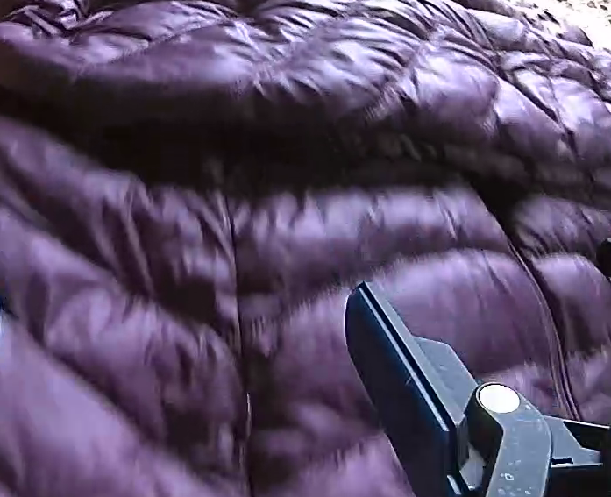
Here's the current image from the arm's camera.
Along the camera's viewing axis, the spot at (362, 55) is 22 cm out.
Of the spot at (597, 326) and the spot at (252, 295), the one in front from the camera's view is the spot at (252, 295).
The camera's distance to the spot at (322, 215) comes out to 19 cm.
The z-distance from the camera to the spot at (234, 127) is 19 cm.
